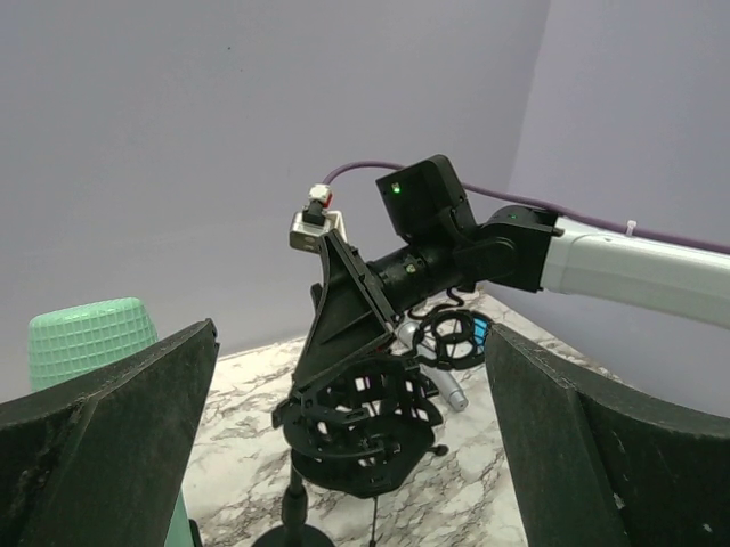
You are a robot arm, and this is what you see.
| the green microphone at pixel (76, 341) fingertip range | 3.7 inches |
